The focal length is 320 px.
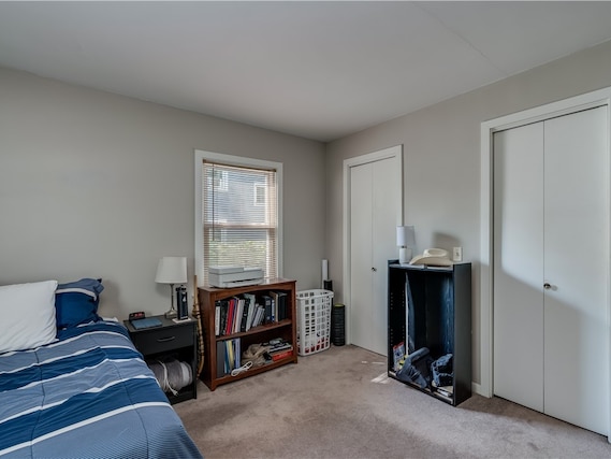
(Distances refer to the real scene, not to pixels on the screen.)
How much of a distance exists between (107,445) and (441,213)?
272 centimetres

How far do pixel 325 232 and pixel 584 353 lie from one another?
270 cm

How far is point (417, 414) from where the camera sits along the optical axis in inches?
90.7

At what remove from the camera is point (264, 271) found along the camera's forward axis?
12.0ft

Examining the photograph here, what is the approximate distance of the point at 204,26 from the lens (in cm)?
183

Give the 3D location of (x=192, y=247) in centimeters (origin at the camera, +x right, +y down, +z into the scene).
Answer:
(-107, 17, 312)

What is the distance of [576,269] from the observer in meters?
2.13

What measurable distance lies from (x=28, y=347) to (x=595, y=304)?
348 centimetres

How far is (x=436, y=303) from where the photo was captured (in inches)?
115

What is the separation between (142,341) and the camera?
96.6 inches

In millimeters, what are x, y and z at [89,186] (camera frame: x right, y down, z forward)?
(-1704, -340, 2624)

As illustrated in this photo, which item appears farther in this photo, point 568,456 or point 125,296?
point 125,296

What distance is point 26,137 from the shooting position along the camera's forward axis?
7.89 feet

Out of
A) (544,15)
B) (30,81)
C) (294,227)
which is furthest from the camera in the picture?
(294,227)

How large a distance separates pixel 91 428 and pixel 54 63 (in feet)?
7.75

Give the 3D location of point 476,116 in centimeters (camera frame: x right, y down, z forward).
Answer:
(141, -93, 261)

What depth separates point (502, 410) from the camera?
7.69 ft

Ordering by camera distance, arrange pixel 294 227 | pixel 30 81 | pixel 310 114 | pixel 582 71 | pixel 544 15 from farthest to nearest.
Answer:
pixel 294 227, pixel 310 114, pixel 30 81, pixel 582 71, pixel 544 15

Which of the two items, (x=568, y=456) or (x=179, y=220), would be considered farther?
(x=179, y=220)

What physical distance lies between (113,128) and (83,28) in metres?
0.96

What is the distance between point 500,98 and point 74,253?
3507mm

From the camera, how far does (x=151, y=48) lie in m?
2.06

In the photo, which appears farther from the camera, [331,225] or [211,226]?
[331,225]
